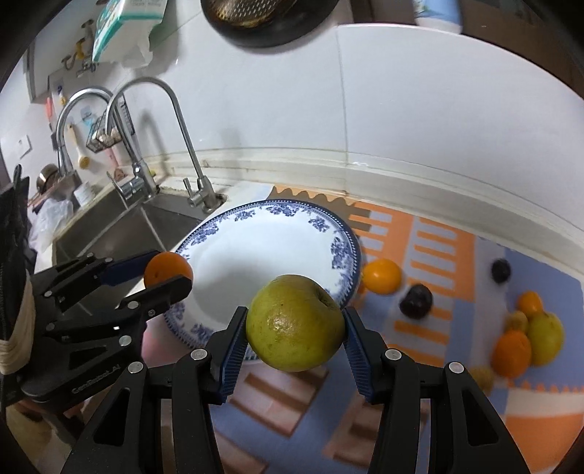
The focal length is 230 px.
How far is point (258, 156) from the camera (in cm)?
36.7
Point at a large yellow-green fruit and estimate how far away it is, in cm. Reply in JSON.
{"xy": [295, 326], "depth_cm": 9.1}
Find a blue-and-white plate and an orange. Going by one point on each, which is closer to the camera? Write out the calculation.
Blue-and-white plate: pixel (252, 244), depth ≈ 26.0 cm
Orange: pixel (380, 275), depth ≈ 18.0 cm
Compare the depths: 18.0 < 26.0
Closer to the camera: orange
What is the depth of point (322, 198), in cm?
30.6
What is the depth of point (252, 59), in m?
0.239
